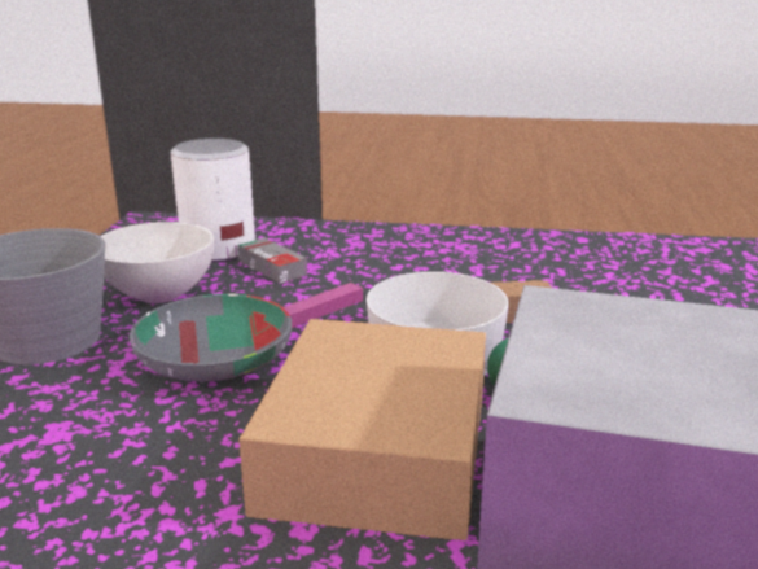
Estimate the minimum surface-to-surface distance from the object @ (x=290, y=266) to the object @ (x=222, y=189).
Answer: 4 millimetres.
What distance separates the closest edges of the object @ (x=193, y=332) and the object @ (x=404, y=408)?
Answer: 25 millimetres.
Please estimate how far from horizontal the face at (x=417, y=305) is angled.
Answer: 83°.
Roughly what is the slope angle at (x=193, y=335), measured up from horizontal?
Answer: 25°.
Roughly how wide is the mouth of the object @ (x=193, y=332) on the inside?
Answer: 113 millimetres.
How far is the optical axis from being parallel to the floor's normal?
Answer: 67°.
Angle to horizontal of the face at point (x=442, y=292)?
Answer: 85°.
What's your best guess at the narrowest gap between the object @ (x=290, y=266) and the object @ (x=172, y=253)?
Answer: 50 millimetres.
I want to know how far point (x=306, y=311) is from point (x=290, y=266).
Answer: 93 millimetres.
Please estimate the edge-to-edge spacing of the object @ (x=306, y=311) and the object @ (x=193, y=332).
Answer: 11 millimetres.
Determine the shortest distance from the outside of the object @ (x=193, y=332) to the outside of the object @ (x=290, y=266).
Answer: 93 millimetres.
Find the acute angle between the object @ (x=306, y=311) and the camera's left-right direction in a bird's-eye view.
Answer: 43°.
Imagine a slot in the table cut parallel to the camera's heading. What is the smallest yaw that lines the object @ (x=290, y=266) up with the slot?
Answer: 40°.
